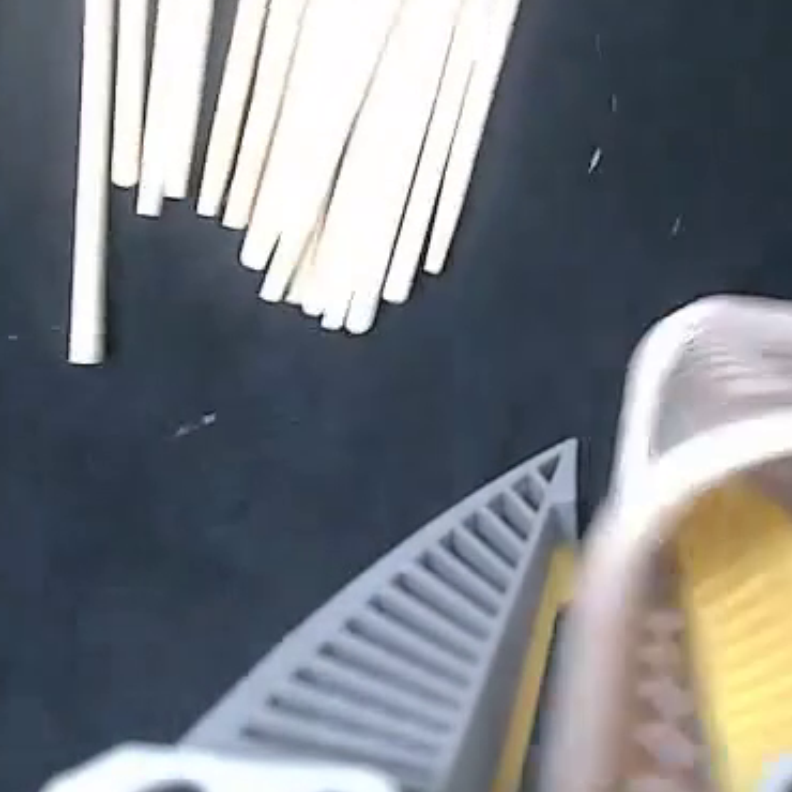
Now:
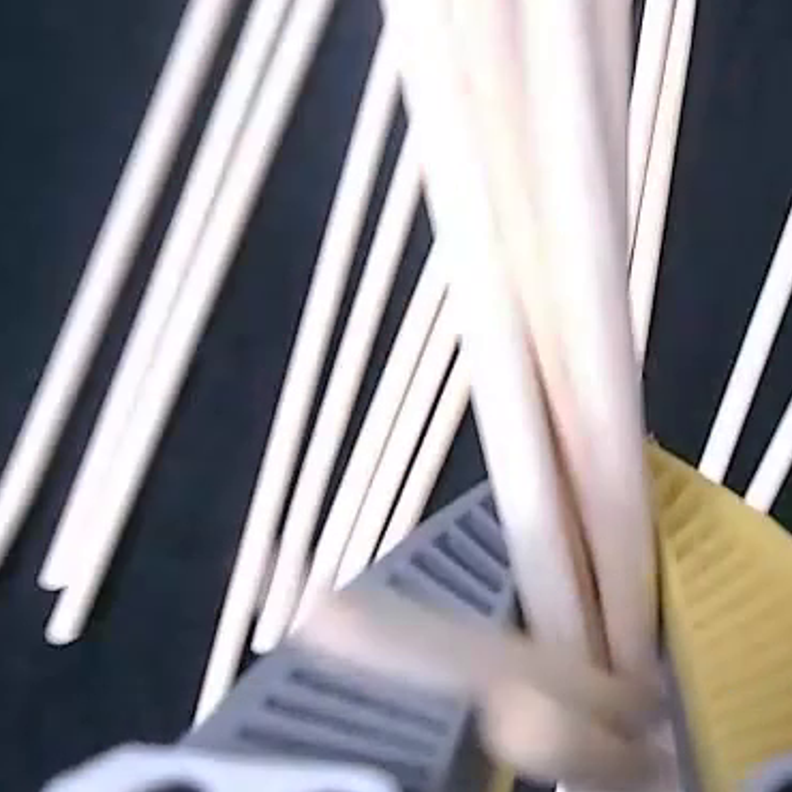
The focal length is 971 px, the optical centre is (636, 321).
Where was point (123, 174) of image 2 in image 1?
out of view
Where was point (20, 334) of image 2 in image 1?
out of view
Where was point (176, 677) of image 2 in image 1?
[62, 230]
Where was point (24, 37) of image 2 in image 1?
out of view
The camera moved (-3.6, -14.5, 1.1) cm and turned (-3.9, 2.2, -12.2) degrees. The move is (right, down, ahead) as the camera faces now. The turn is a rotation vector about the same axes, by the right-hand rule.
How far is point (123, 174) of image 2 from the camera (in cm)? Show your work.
In image 1: out of view, so can't triangulate
Depth ≈ 19.6 cm
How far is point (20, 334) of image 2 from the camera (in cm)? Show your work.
In image 1: out of view, so can't triangulate
Depth ≈ 20.2 cm
